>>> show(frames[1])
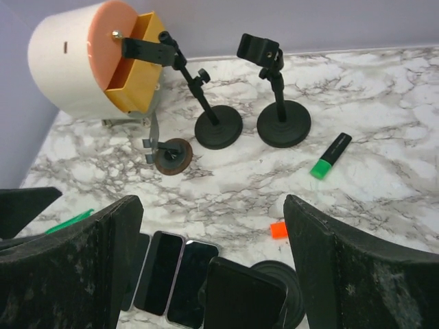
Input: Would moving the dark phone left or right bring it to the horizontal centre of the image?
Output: right
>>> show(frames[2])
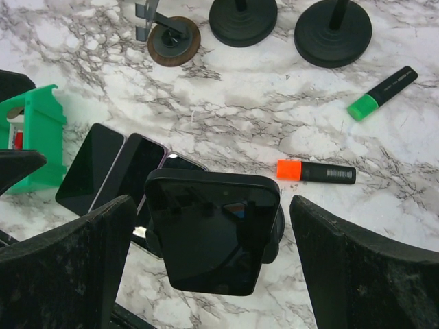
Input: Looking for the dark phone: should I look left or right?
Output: left
